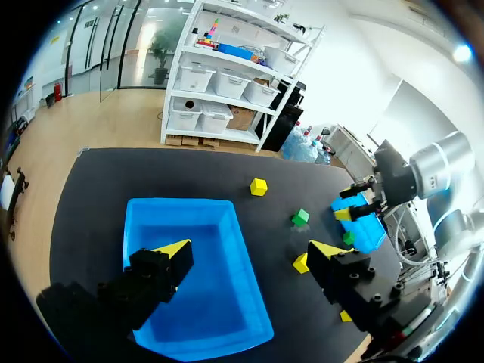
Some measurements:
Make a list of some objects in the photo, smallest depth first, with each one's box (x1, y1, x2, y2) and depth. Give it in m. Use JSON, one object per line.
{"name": "blue plastic tray", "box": [123, 198, 274, 361], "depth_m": 0.192}
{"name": "yellow cube", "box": [293, 253, 309, 274], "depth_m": 0.285}
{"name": "green cube", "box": [292, 209, 310, 227], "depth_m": 0.368}
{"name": "yellow cube", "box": [250, 178, 268, 197], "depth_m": 0.380}
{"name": "green cube", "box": [343, 231, 356, 246], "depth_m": 0.395}
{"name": "blue plastic tray", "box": [331, 193, 386, 253], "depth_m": 0.474}
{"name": "clear plastic storage bin", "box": [180, 62, 216, 92], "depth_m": 1.030}
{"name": "clear plastic storage bin", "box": [265, 46, 299, 76], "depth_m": 1.119}
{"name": "clear plastic storage bin", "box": [215, 68, 251, 99], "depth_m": 1.174}
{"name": "white metal shelf", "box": [171, 80, 275, 115], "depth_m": 1.188}
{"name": "white metal shelf", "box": [182, 46, 293, 83], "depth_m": 1.249}
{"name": "clear plastic storage bin", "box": [168, 98, 202, 131], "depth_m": 1.270}
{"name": "clear plastic storage bin", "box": [244, 80, 281, 107], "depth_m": 1.354}
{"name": "clear plastic storage bin", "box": [200, 101, 234, 134], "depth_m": 1.385}
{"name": "large plastic water bottle", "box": [293, 140, 318, 163], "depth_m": 1.730}
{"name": "white metal shelf", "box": [166, 123, 260, 144], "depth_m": 1.774}
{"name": "large plastic water bottle", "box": [281, 121, 303, 159], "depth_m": 2.011}

